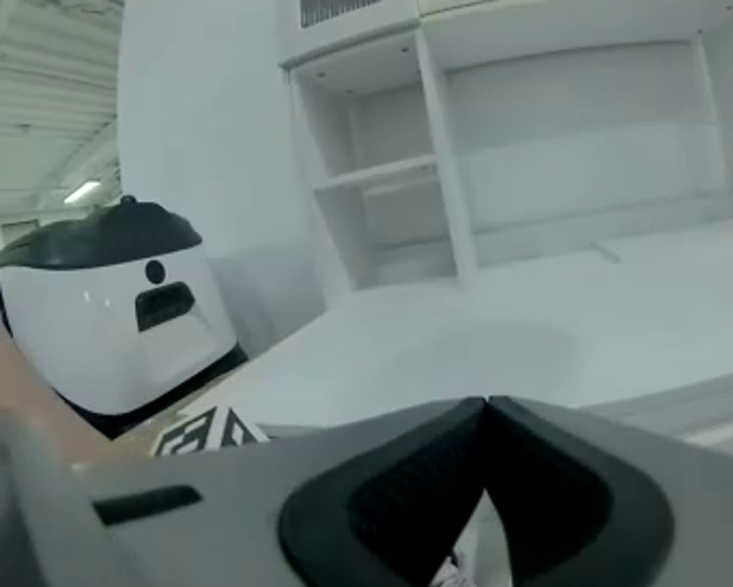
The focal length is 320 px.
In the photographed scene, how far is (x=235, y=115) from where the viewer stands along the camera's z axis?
3.197 feet

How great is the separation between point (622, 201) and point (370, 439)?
815 millimetres

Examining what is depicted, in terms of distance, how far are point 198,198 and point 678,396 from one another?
1.326 metres

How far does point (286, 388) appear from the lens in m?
0.397

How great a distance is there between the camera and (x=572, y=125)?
1.925 feet

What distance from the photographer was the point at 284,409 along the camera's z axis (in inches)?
13.70

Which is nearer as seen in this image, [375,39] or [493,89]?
[375,39]

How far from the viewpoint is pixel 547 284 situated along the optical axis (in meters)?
0.477

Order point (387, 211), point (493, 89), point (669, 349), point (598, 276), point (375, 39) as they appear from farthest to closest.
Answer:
point (387, 211) > point (493, 89) > point (375, 39) > point (598, 276) > point (669, 349)

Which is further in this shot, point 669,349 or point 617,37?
point 617,37

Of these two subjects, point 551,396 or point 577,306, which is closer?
point 551,396

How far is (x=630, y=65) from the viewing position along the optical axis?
47.5 centimetres

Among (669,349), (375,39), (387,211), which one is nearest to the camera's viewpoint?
(669,349)

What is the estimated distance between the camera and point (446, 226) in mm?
781

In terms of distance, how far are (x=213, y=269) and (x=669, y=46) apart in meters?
1.543

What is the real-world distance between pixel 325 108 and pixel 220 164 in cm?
52.9

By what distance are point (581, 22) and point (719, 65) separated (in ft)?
1.286

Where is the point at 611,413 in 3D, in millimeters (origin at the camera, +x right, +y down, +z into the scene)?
(174, 100, 194)

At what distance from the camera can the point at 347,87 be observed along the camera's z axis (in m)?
0.692

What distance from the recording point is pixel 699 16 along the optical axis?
27.4 cm

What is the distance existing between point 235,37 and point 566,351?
1.262m

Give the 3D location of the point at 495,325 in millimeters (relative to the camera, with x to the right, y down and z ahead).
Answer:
(161, 45, 394)

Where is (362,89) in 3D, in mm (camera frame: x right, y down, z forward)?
(-38, -492, 721)
